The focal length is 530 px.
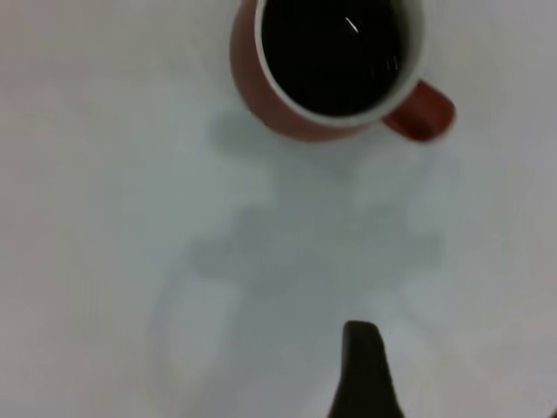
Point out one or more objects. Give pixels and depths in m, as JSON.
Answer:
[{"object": "cup", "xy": [296, 126], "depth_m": 0.281}]

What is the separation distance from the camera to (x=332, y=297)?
1.147 feet

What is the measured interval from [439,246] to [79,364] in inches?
9.56

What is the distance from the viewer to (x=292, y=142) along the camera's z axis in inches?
13.21

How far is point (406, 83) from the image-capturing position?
0.829ft

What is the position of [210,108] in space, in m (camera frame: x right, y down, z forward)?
(-0.039, -0.065, 0.326)

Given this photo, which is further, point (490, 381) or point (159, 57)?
point (490, 381)

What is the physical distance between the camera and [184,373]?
0.339 metres

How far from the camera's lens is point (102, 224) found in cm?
32.2

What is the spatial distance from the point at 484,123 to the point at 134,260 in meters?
0.244

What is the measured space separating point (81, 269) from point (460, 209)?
24.7 cm

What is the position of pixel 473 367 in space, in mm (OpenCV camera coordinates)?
(139, 108, 372)

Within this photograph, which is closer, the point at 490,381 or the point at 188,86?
the point at 188,86

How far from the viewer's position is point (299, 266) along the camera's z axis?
13.55 inches

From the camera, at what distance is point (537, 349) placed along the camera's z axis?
14.90 inches

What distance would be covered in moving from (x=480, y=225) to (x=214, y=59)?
20.7 cm

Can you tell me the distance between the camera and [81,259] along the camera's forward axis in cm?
32.2

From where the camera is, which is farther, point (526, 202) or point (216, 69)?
point (526, 202)
